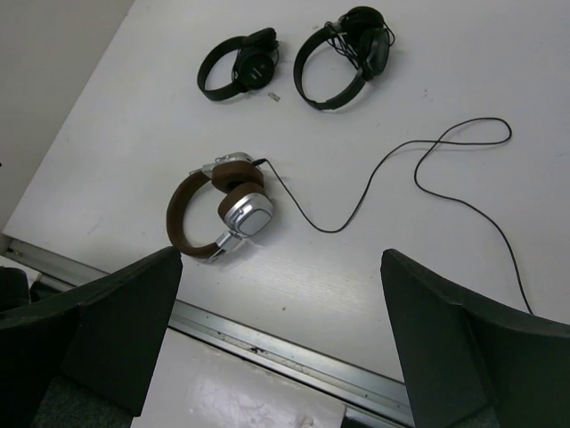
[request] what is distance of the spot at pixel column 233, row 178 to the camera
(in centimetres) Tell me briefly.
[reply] Roughly 52.0 cm from the viewpoint.
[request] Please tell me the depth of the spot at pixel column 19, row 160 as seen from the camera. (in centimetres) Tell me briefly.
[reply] Roughly 75.7 cm from the viewpoint.
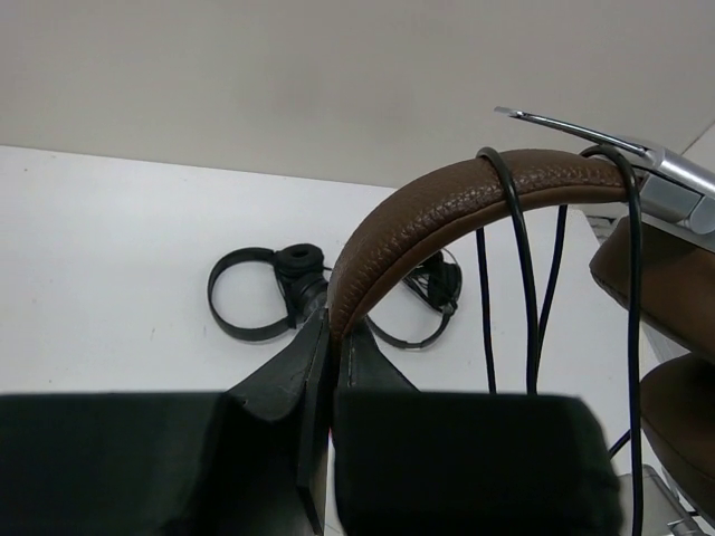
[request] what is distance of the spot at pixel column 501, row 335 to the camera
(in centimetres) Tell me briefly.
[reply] Roughly 68.5 cm from the viewpoint.
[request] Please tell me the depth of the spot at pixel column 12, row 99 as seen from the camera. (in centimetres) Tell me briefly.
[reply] Roughly 62.3 cm from the viewpoint.
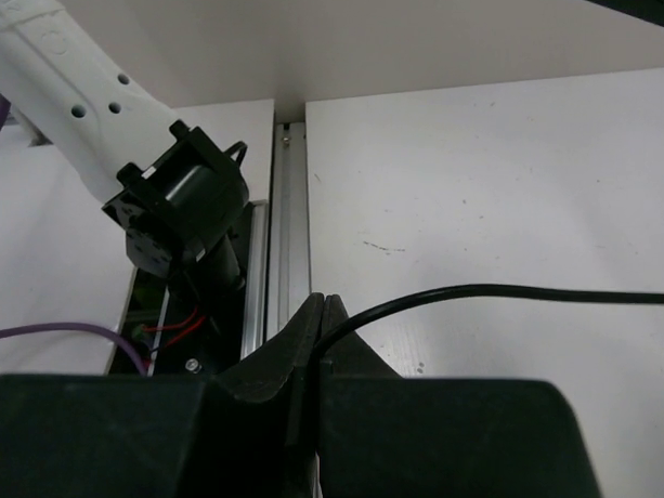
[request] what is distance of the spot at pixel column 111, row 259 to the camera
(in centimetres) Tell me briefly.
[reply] Roughly 42.4 cm from the viewpoint.
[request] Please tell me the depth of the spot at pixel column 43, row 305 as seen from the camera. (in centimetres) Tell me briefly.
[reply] Roughly 39.5 cm from the viewpoint.
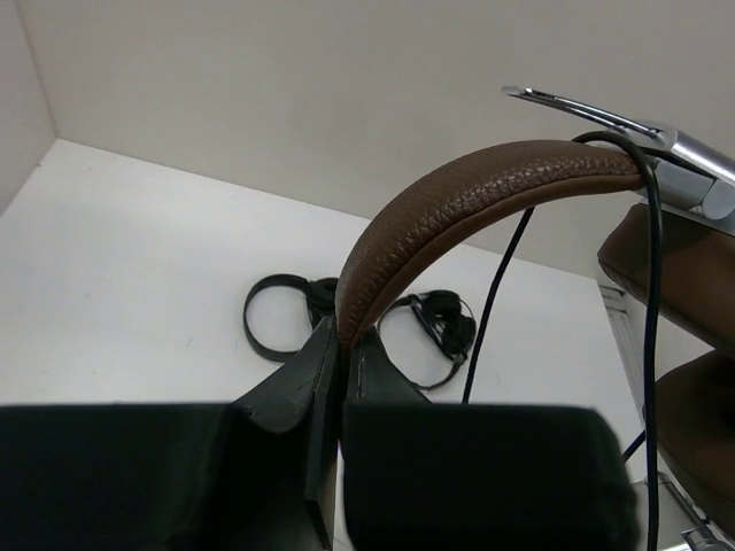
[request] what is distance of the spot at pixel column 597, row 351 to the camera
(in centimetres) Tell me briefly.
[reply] Roughly 88.1 cm from the viewpoint.
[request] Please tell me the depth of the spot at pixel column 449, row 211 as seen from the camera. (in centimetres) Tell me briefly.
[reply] Roughly 10.1 cm from the viewpoint.
